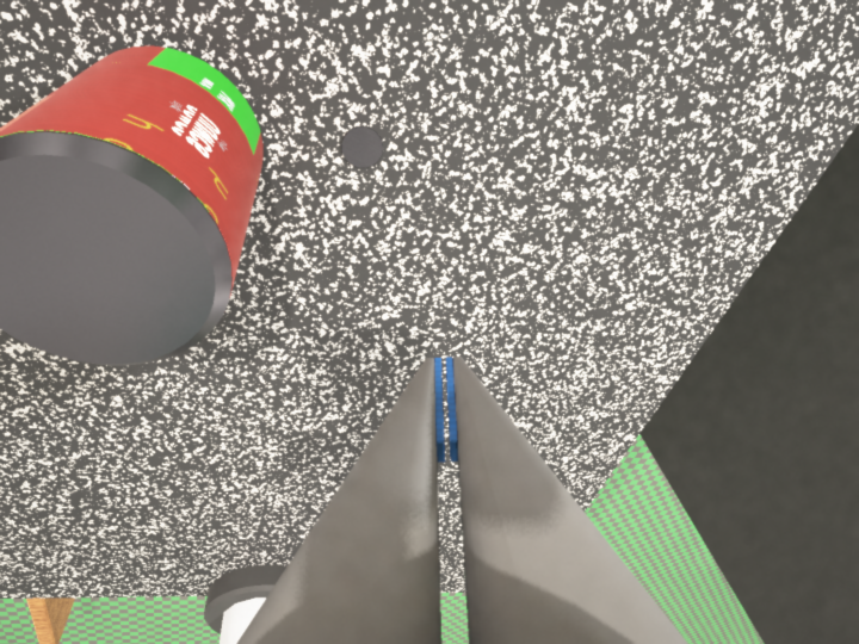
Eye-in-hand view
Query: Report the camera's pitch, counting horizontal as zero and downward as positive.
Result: 52°
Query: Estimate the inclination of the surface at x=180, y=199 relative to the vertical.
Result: 45°
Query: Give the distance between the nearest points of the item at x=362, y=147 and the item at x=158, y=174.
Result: 3.4 cm
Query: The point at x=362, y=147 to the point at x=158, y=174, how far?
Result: 12.3 cm
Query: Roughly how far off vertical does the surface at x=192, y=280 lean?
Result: 90°
